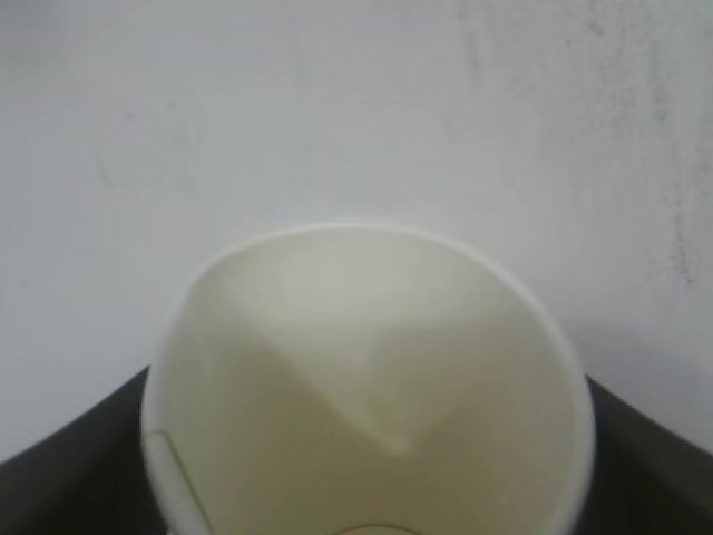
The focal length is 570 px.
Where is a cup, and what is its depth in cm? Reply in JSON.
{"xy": [358, 379], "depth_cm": 13.7}
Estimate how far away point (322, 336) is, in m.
0.131
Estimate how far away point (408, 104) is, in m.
0.146
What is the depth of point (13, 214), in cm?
20.1
